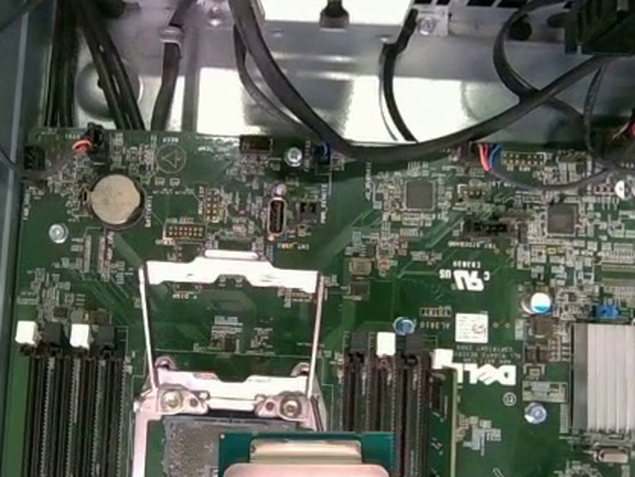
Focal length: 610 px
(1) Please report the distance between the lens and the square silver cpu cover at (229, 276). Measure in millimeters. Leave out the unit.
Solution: 242
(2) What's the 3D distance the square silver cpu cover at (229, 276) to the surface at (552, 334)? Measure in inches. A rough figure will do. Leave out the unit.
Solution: 5
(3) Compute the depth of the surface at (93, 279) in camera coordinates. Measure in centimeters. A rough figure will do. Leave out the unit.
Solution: 24
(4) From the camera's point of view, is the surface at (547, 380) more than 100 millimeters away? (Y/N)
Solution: Y.
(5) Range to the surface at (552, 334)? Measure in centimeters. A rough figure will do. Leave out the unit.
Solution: 24
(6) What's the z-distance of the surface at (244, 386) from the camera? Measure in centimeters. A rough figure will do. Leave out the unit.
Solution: 23
